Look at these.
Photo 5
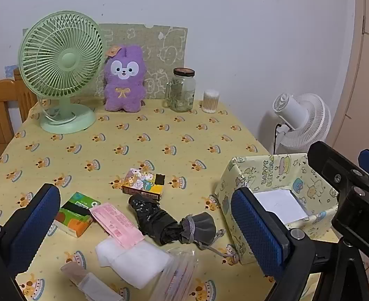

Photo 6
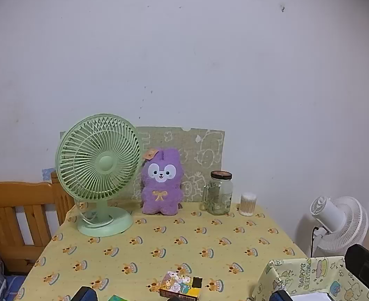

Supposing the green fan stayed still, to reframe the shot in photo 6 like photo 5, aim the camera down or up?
down
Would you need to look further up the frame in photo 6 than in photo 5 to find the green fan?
no
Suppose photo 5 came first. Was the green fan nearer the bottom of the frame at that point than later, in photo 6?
no
